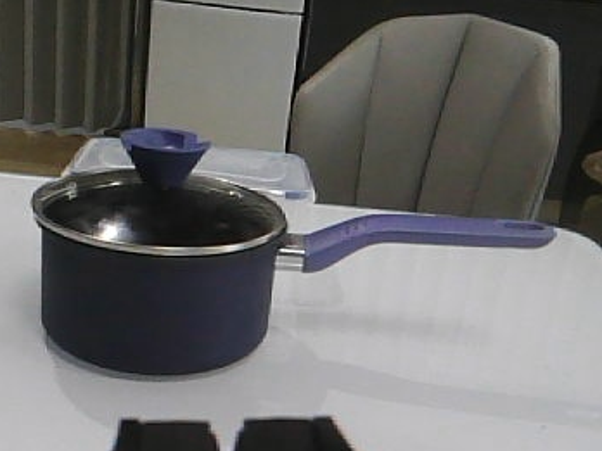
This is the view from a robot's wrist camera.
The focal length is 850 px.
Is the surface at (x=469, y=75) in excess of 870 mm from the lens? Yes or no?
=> yes
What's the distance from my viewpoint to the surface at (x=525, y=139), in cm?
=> 148.4 cm
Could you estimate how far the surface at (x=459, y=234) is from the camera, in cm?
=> 58.2 cm
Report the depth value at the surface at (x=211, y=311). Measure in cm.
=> 52.4 cm
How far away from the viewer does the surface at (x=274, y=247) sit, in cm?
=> 55.6 cm
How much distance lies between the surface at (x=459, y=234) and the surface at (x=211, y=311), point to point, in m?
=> 0.176 m
